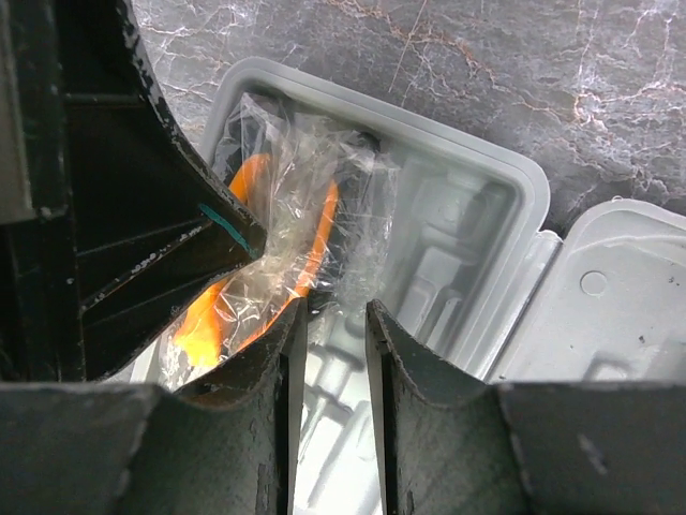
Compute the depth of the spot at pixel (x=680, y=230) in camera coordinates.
13.7 cm
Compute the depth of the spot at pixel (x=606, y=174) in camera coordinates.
14.2 cm
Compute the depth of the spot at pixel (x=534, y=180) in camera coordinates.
12.7 cm
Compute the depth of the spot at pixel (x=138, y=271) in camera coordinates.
9.7 cm
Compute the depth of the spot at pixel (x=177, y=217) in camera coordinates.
10.5 cm
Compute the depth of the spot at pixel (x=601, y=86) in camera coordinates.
13.9 cm
